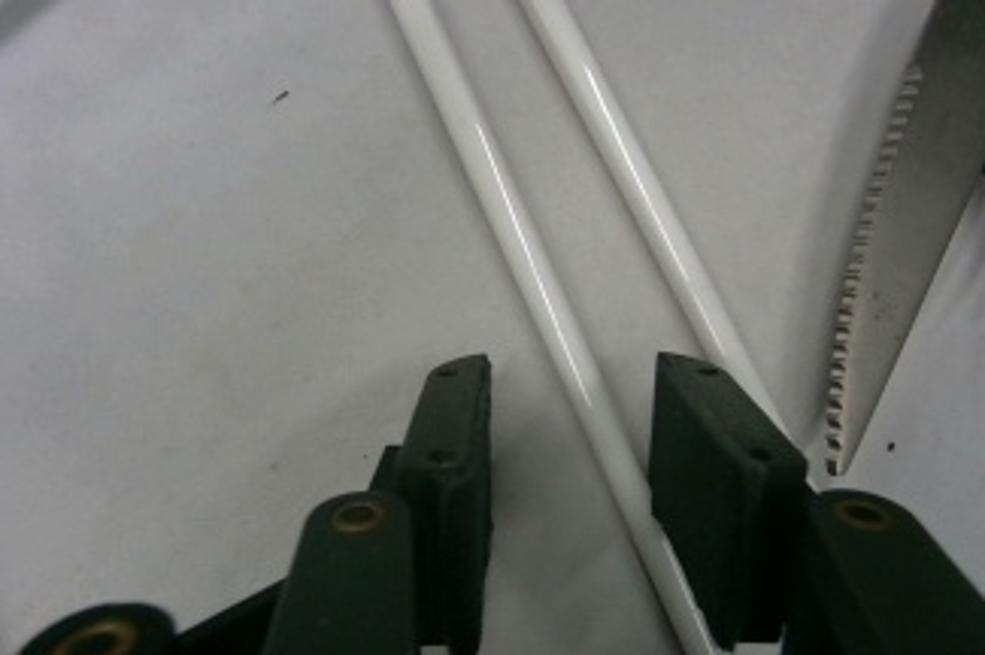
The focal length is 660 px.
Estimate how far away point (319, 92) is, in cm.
12.2
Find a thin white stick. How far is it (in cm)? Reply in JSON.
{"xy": [486, 159], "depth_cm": 12.0}
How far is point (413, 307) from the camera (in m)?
0.115
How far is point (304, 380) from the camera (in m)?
0.112
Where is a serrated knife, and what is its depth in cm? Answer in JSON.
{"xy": [977, 40], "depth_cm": 11.6}
